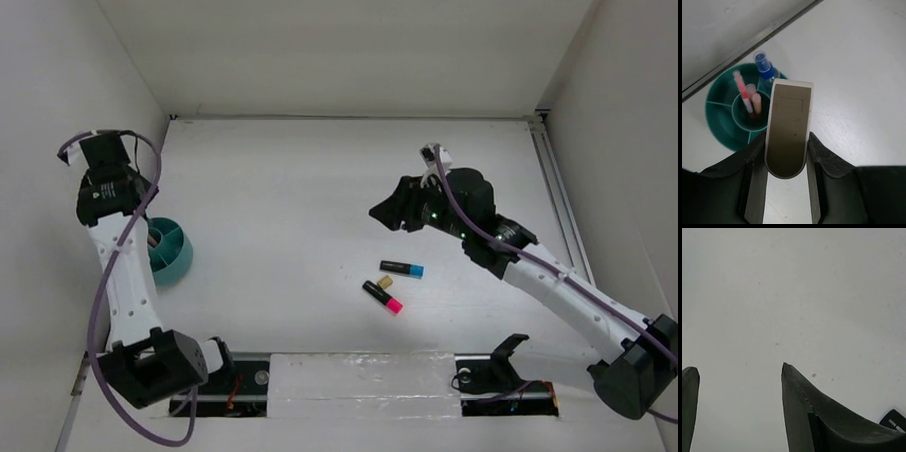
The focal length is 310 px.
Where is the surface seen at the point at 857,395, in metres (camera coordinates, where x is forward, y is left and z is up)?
(0.369, -0.071, -0.063)

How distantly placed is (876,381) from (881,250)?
0.160 meters

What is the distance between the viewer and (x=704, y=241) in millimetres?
545

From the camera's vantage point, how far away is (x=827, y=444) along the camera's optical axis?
0.065m

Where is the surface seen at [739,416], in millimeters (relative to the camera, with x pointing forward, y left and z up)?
(433, 78, -108)

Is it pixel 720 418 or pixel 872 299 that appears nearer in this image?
pixel 872 299

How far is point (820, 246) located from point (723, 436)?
0.993ft

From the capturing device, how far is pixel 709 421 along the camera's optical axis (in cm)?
45.5

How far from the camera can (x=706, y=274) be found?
20.63 inches

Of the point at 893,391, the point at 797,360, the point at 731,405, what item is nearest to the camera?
the point at 893,391

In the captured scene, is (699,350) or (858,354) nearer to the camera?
(858,354)

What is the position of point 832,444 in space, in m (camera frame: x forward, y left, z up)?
(0.061, -0.007, -0.020)

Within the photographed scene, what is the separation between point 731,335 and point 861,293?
0.658 feet

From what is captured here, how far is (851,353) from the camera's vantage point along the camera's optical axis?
1.254 feet

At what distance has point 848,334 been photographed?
388 mm

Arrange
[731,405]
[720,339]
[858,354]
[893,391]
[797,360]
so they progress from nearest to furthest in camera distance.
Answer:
1. [893,391]
2. [858,354]
3. [797,360]
4. [731,405]
5. [720,339]

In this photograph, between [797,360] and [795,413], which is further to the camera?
[797,360]

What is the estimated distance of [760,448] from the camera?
16.07 inches

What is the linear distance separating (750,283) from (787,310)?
8.4 cm

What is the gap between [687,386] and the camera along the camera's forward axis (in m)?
0.116

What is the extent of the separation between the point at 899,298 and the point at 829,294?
8.6cm

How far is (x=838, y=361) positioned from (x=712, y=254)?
29.8 cm

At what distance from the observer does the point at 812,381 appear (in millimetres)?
396
